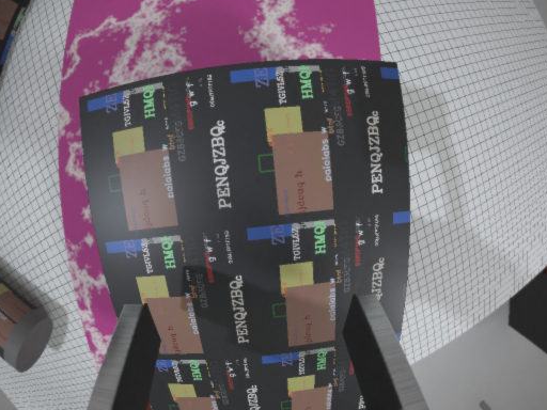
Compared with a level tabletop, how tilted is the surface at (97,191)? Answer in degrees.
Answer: 0 deg
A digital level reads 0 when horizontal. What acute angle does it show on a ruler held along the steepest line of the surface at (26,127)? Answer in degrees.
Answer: 0 deg
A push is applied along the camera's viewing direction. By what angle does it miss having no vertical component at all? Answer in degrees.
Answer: 81 deg
